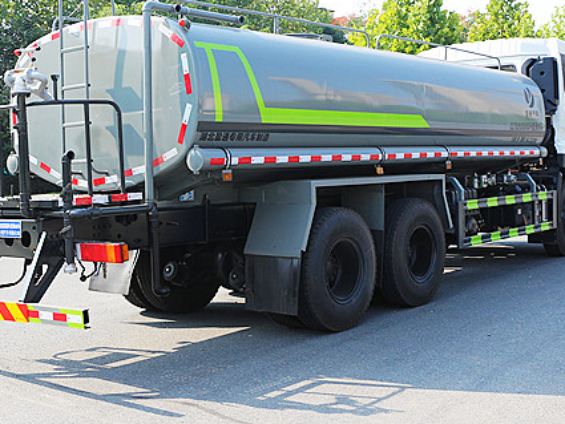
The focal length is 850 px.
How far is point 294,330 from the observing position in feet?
25.8

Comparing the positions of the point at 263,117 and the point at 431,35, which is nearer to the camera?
the point at 263,117

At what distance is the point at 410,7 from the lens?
104 feet

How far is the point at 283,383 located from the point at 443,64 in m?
4.86

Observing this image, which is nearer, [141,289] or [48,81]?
[48,81]

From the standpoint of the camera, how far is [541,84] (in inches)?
480

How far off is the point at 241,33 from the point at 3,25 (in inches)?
1134

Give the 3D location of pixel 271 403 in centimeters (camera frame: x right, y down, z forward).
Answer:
(-7, 125, 566)

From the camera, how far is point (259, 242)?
7493mm

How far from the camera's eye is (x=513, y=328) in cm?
772

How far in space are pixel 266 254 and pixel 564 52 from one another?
7.23 metres

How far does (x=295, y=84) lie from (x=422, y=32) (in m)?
25.1

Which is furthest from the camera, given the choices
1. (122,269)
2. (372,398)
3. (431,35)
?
(431,35)

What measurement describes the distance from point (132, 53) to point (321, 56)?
175 centimetres

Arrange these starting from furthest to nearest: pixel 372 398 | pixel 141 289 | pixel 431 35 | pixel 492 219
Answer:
1. pixel 431 35
2. pixel 492 219
3. pixel 141 289
4. pixel 372 398

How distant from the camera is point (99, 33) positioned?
7.29 meters

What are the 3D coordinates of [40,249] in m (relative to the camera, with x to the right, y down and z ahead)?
(-1.85, 0.28, 6.54)

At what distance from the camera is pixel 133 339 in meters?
7.70

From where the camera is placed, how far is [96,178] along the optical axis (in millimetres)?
7338

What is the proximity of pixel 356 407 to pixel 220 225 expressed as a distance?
251cm

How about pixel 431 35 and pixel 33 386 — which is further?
pixel 431 35

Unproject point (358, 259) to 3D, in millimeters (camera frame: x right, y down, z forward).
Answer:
(707, 445, 8013)

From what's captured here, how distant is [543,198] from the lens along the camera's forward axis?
39.3 ft
